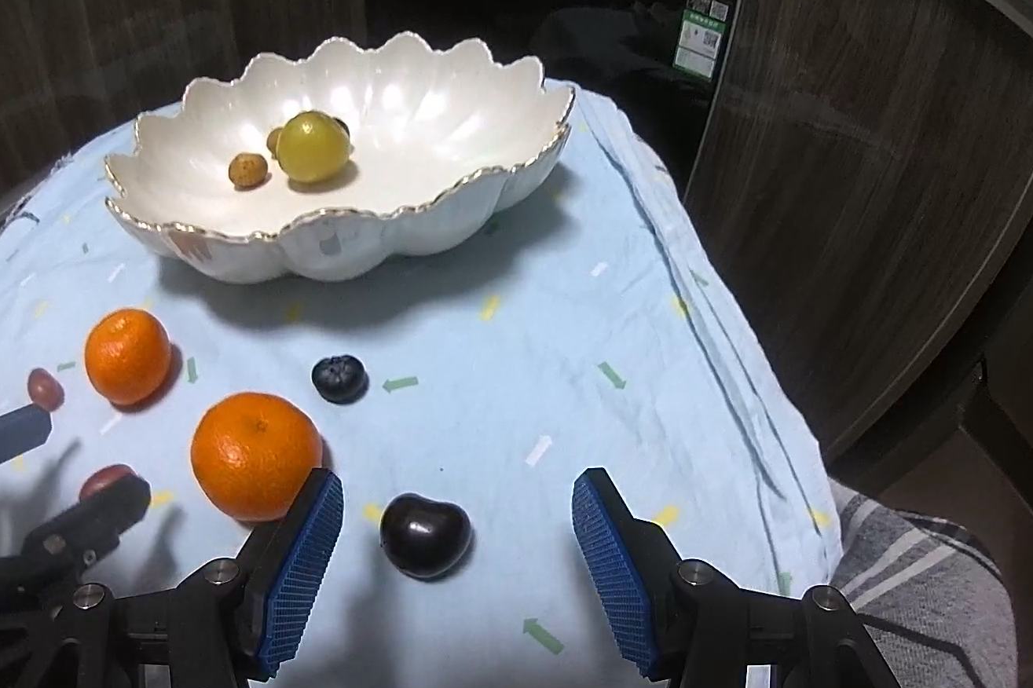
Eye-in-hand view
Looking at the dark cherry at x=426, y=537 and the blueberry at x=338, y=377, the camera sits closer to the dark cherry.
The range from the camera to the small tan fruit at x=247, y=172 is 28.5 cm.
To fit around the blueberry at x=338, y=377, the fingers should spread 2.2 cm.
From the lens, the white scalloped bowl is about 32.5 cm away.
